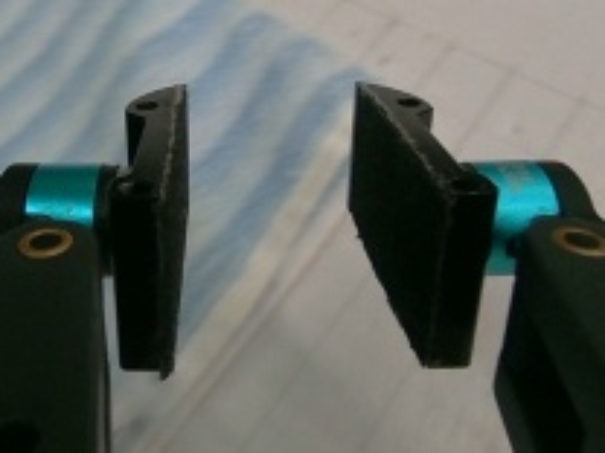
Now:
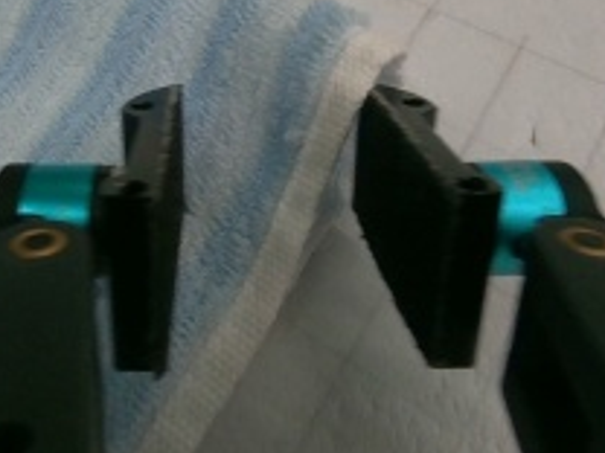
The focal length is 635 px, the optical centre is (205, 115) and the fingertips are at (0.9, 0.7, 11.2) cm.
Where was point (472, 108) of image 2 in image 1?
[469, 113]
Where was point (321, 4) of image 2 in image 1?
[369, 40]
